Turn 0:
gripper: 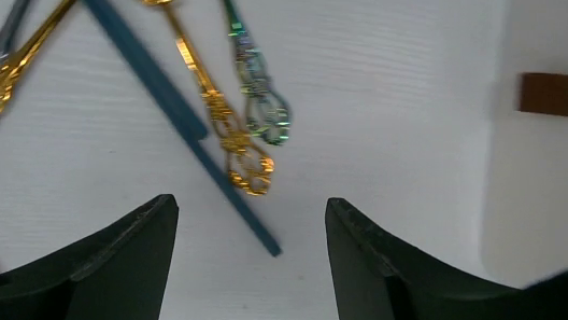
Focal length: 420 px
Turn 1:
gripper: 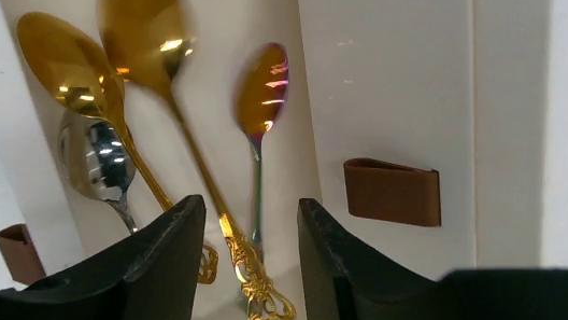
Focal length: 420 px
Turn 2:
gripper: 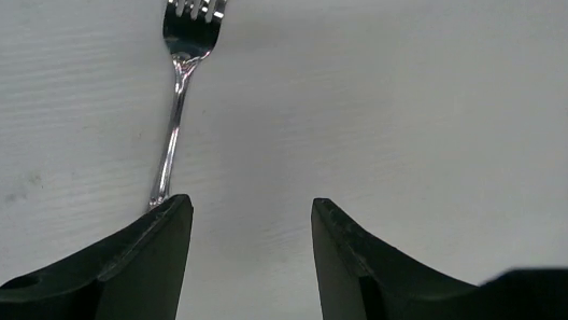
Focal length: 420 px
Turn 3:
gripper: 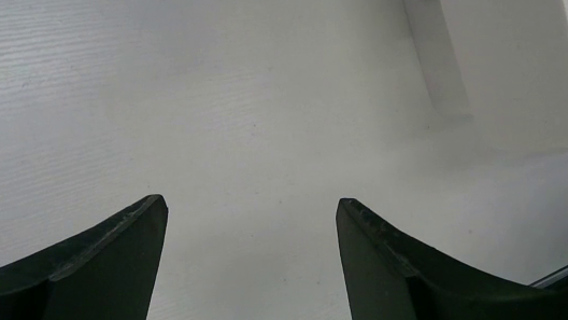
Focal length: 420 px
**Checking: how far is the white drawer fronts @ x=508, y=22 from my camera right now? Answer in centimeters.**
23 cm

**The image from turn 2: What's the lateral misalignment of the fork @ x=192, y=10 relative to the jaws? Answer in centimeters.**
Left 3 cm

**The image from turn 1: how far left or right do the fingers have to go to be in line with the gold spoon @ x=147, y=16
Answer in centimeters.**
Left 5 cm

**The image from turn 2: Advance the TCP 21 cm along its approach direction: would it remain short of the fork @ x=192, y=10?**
No

